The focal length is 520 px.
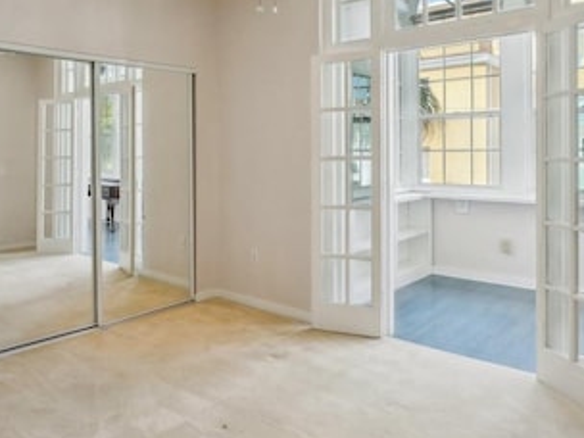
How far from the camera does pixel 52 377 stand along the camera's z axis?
3.04 m

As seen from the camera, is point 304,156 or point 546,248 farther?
point 304,156

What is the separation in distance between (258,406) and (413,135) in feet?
12.7

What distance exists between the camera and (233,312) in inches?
167

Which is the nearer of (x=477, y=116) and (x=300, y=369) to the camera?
(x=300, y=369)

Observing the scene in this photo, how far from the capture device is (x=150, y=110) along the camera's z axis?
159 inches

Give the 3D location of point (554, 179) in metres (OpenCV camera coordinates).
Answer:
(1.43, -0.24, 2.92)

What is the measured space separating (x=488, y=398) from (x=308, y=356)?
106 centimetres

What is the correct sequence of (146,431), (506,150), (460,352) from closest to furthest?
(146,431) < (460,352) < (506,150)

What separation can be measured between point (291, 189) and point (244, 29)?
55.7 inches

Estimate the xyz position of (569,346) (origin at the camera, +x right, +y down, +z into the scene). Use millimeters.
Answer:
(1439, 640, 2913)

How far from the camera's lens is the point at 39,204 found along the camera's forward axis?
351 centimetres

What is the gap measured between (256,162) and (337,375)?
72.2 inches

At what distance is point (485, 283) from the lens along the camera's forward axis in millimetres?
5348

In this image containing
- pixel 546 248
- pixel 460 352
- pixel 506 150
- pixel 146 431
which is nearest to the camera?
pixel 146 431

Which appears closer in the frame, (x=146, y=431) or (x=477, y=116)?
(x=146, y=431)

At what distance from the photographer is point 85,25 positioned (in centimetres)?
347

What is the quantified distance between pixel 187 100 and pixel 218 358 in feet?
6.98

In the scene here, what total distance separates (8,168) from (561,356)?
349 cm

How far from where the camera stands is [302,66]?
12.6 feet

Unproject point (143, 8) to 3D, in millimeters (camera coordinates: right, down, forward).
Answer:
(-1183, -1667, 3814)

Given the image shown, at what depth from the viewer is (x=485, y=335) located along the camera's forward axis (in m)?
3.93

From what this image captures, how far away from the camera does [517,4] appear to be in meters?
3.01
